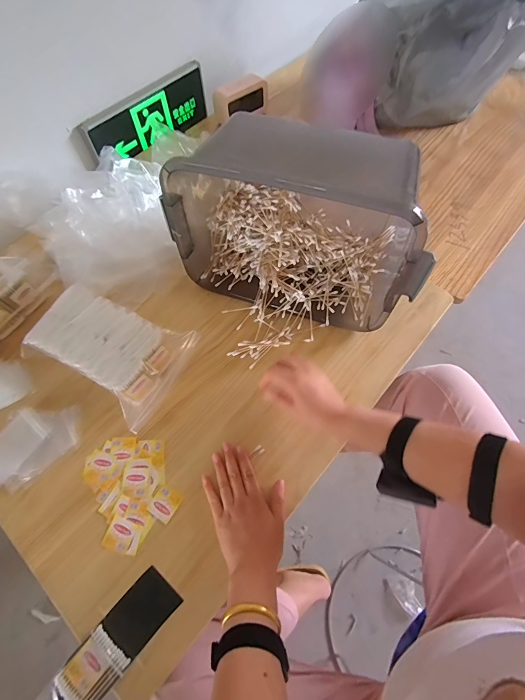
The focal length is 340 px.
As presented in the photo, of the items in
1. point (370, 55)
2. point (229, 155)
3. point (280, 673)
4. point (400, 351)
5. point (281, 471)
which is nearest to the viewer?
point (280, 673)

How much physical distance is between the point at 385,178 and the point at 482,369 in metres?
0.90

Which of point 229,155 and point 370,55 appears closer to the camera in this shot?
point 229,155

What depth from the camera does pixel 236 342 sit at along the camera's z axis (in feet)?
1.95

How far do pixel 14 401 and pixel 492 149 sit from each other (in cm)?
114.2

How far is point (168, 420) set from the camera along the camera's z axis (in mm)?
541

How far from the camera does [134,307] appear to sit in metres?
0.65

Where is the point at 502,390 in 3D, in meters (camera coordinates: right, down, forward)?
(0.761, 0.128, 1.062)

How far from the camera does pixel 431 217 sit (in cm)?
70.8

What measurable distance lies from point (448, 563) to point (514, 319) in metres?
1.04

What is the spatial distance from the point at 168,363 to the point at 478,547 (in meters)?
0.51

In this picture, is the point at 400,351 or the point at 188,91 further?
the point at 188,91

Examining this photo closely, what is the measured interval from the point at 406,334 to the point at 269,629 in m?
0.47

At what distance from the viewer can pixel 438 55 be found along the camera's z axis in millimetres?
803

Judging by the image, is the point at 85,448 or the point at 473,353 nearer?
the point at 85,448

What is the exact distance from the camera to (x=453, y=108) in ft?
2.73

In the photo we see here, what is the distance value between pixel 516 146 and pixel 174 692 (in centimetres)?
123.0

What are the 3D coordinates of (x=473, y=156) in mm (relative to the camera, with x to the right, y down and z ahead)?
(507, -467, 806)

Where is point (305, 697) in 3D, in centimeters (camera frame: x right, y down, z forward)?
(5.3, 43.1, 41.5)

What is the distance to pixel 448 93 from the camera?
2.612 ft

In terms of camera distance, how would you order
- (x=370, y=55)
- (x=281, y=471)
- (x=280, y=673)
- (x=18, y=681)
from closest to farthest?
1. (x=280, y=673)
2. (x=281, y=471)
3. (x=370, y=55)
4. (x=18, y=681)

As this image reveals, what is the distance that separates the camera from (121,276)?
0.63 metres

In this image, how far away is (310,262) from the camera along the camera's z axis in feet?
2.05
